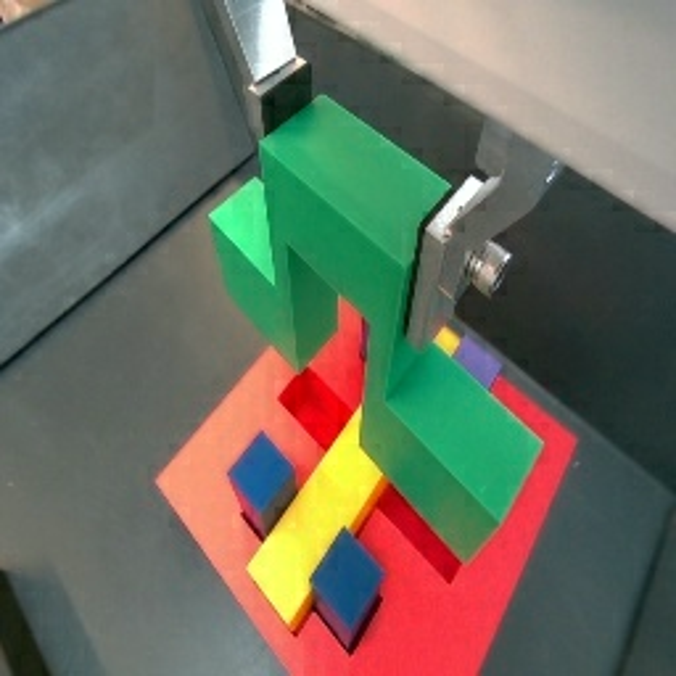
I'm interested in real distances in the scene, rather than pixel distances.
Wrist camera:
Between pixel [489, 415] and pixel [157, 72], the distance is 50 cm.
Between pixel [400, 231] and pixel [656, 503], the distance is 37 cm.
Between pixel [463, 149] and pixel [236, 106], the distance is 33 cm.
